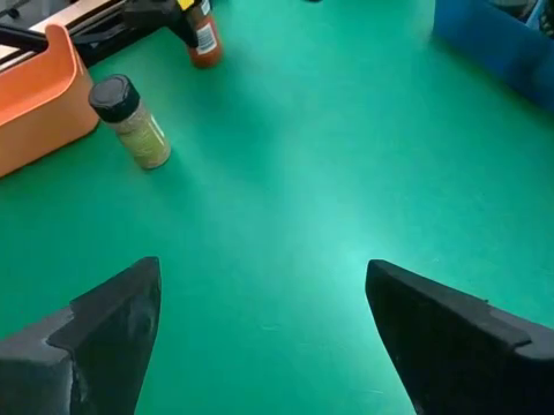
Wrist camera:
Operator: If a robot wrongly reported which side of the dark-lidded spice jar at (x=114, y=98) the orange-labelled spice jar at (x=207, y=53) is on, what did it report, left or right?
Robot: Left
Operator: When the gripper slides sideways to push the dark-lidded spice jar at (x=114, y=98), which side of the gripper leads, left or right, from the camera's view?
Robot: Left
